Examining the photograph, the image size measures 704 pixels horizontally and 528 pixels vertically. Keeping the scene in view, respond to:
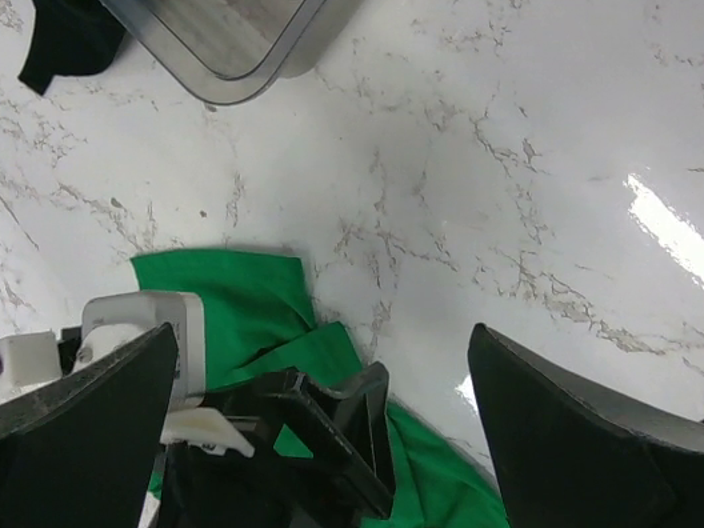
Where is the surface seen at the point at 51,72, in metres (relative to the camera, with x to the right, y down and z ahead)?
(-0.261, -0.166, 0.436)

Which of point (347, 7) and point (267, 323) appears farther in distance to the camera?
point (267, 323)

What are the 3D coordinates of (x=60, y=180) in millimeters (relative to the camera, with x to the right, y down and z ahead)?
(-266, -76, 461)

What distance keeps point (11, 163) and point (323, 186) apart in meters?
0.339

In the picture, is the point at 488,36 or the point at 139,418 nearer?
the point at 139,418

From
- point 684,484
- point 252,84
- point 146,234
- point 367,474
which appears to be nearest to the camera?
point 684,484

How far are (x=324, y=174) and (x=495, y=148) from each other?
113 mm

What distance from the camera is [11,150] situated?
1.582ft

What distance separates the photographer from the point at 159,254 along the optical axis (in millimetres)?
423

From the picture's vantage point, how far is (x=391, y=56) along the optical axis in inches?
12.78

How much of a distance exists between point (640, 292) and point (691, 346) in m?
0.037

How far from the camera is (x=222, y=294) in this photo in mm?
393

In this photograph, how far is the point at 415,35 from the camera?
0.317 m

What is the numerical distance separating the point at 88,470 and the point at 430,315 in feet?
0.877

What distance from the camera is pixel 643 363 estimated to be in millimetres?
296

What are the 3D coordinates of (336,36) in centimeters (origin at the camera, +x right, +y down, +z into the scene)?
(-1.0, -14.7, 33.6)

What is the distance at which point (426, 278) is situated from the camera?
338mm

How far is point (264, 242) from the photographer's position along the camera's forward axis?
0.383 m

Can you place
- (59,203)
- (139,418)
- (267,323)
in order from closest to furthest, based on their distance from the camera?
(139,418) < (267,323) < (59,203)

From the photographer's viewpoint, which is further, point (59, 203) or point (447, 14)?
point (59, 203)

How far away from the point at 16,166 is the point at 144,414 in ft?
1.548

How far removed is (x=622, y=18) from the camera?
274mm

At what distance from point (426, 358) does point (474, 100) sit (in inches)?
6.45
